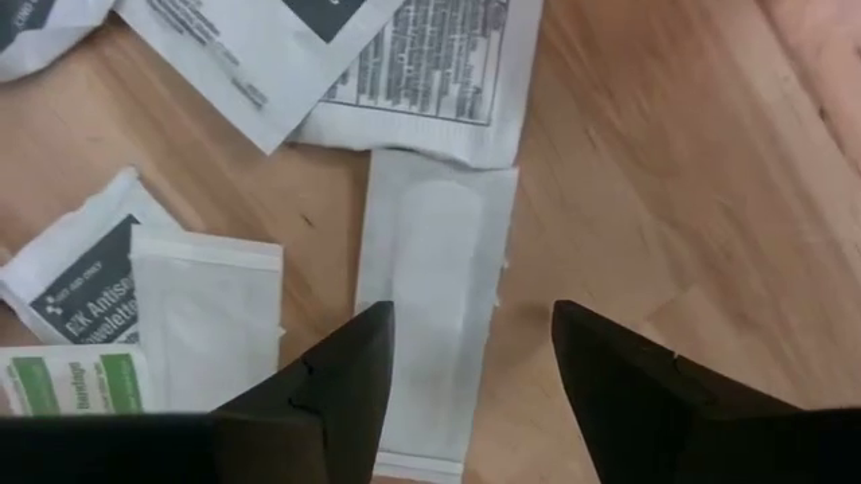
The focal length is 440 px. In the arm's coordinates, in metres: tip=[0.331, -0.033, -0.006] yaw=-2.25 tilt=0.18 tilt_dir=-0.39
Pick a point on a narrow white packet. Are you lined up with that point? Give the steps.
Narrow white packet: at (67, 284)
Spot straight below the gripper: (479, 314)
Error right in the image ≈ -0.103 m
Error up in the image ≈ 0.008 m
Image right, in the arm's axes = (cos(yaw), sin(yaw)) = (cos(-2.25), sin(-2.25)) = (-0.628, -0.778)
Image up, in the arm's axes = (-sin(yaw), cos(yaw)) = (0.778, -0.628)
Move = error right × image right + error up × image up = -0.103 × (-0.628, -0.778) + 0.008 × (0.778, -0.628) = (0.071, 0.075) m
New position = tip + move = (0.331, -0.033) + (0.071, 0.075) = (0.402, 0.042) m
Length of the move = √(0.071² + 0.075²) = 0.103 m
Lined up (within 0.02 m)? 0.103 ≥ 0.02, so no
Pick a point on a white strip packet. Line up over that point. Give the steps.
White strip packet: at (435, 102)
Spot straight below the gripper: (479, 314)
Error right in the image ≈ -0.011 m
Error up in the image ≈ 0.052 m
Image right, in the arm's axes = (cos(yaw), sin(yaw)) = (cos(-2.25), sin(-2.25)) = (-0.628, -0.778)
Image up, in the arm's axes = (-sin(yaw), cos(yaw)) = (0.778, -0.628)
Move = error right × image right + error up × image up = -0.011 × (-0.628, -0.778) + 0.052 × (0.778, -0.628) = (0.047, -0.024) m
New position = tip + move = (0.331, -0.033) + (0.047, -0.024) = (0.378, -0.057) m
Length of the move = √(0.047² + (-0.024)²) = 0.053 m
Already lined up (within 0.02 m)? 0.053 ≥ 0.02, so no
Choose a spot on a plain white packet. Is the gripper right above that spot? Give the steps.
Plain white packet: at (437, 213)
Spot straight below the gripper: (479, 314)
Error right in the image ≈ -0.011 m
Error up in the image ≈ 0.026 m
Image right, in the arm's axes = (cos(yaw), sin(yaw)) = (cos(-2.25), sin(-2.25)) = (-0.628, -0.778)
Image up, in the arm's axes = (-sin(yaw), cos(yaw)) = (0.778, -0.628)
Move = error right × image right + error up × image up = -0.011 × (-0.628, -0.778) + 0.026 × (0.778, -0.628) = (0.027, -0.008) m
New position = tip + move = (0.331, -0.033) + (0.027, -0.008) = (0.358, -0.041) m
Length of the move = √(0.027² + (-0.008)²) = 0.028 m
Lined up (within 0.02 m)? 0.028 ≥ 0.02, so no
